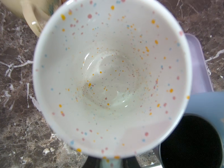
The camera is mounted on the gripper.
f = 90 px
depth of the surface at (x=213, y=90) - 23.8 centimetres
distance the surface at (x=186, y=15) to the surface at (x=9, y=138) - 52.3 centimetres
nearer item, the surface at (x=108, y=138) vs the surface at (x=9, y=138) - the surface at (x=108, y=138)
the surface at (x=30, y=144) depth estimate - 21.9 centimetres
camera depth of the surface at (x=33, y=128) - 22.1 centimetres
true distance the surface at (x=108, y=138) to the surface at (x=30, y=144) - 26.5 centimetres
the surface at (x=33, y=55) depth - 23.0 centimetres
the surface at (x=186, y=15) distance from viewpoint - 24.7 centimetres
